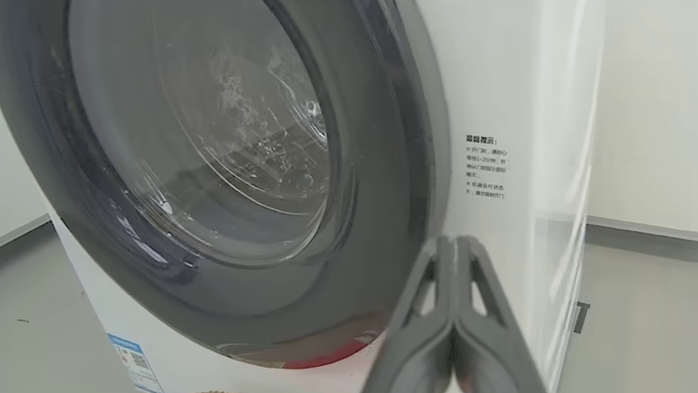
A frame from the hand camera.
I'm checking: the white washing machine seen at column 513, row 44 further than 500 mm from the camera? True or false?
False.

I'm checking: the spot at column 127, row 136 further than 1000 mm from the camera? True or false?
False.

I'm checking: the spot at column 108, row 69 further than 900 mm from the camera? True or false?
False.

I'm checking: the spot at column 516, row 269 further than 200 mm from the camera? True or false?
True.

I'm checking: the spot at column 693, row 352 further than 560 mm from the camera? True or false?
True.

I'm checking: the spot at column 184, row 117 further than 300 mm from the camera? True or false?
True.

